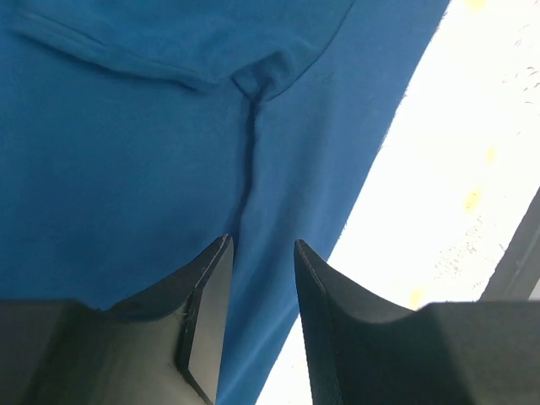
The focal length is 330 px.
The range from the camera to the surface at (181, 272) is 100 mm.
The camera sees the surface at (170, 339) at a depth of 56 mm.
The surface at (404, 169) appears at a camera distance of 246 mm.
